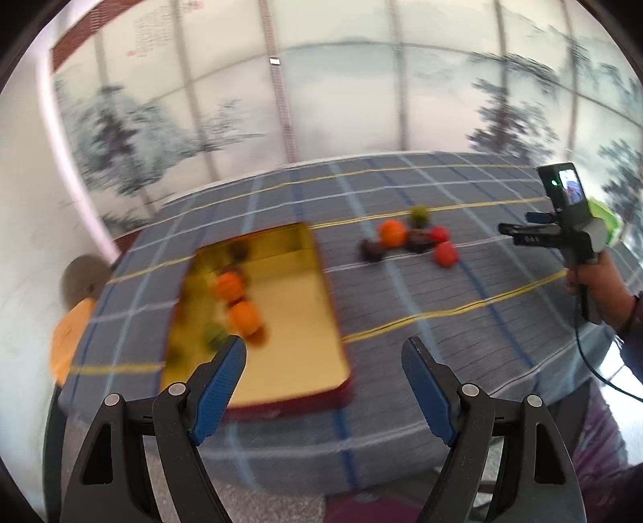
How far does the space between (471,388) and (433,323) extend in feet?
0.61

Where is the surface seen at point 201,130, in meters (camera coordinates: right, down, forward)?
(-0.605, -0.707, 0.983)

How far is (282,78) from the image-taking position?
0.73 metres

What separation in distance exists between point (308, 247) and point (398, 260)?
13.2 centimetres

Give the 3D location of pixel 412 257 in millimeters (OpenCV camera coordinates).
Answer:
(125, -21, 329)

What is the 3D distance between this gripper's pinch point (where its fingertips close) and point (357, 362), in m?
0.12

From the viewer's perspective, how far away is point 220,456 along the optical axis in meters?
0.17

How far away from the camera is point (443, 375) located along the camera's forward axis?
3.06 inches

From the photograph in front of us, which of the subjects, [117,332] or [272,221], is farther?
[272,221]

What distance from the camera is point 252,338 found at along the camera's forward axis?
0.27 meters

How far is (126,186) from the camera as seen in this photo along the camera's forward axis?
107.4cm

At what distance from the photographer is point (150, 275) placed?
1.260ft

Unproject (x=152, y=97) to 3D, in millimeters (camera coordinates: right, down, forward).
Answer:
(-862, -881, 786)

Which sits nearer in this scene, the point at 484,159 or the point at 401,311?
the point at 401,311

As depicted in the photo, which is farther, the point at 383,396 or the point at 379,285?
the point at 379,285

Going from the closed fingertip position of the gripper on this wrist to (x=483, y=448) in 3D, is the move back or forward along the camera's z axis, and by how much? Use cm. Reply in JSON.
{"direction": "back", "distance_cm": 8.7}

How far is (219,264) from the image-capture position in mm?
352

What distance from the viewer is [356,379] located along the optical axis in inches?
8.57

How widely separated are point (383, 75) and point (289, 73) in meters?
0.37

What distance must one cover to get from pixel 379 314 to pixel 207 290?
24.0 cm

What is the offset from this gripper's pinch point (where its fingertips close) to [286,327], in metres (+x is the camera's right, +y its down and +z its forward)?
(-0.041, 0.028, 0.143)

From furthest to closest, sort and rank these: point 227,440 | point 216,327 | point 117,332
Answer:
point 117,332, point 216,327, point 227,440

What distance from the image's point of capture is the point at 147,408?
0.199 ft

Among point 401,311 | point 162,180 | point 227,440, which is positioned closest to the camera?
point 227,440

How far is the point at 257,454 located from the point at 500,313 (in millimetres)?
304

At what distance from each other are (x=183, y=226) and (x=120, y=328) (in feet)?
0.94

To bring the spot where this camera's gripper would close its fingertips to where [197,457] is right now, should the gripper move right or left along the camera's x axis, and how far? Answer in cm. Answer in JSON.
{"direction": "left", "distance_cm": 3.3}
